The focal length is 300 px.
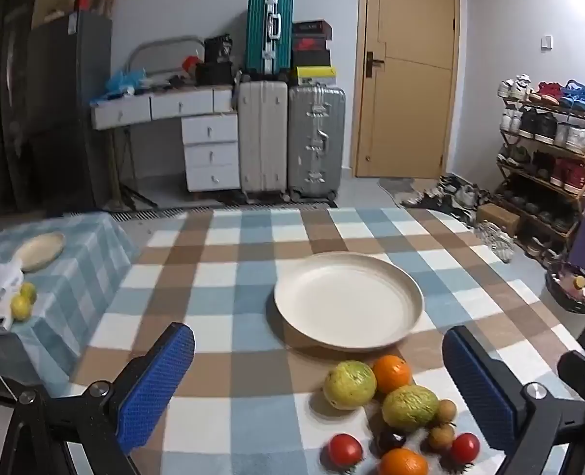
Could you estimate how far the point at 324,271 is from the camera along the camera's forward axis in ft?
2.033

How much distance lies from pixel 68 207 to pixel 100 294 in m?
2.190

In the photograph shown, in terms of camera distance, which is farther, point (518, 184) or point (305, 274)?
point (518, 184)

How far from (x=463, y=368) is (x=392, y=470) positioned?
0.248m

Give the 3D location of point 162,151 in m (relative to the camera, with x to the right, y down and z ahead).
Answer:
(-1.402, -0.910, 2.891)

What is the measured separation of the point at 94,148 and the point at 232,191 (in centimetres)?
144.5

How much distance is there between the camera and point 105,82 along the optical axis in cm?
225.8

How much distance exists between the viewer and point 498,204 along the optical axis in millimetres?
2138

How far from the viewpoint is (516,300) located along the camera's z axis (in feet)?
1.738

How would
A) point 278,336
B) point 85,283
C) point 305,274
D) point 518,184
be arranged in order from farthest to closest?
point 518,184 → point 85,283 → point 305,274 → point 278,336

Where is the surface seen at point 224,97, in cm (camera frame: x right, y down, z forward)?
(-55.0, -108.8, 211.1)

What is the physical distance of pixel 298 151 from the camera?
2.301 m

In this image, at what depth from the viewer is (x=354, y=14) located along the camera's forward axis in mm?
2544

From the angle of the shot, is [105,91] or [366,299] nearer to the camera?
[366,299]

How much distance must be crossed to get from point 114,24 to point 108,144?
1389mm

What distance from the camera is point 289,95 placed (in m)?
2.137

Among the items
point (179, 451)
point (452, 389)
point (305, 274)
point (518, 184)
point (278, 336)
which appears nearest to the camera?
point (179, 451)

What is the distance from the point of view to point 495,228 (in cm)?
194.6

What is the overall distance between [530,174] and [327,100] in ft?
5.636

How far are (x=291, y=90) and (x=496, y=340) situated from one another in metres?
2.201

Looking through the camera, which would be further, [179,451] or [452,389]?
[452,389]

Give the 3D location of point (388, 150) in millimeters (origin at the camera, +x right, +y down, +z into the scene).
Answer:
(1144, -1059, 3383)

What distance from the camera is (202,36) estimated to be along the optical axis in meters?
2.399
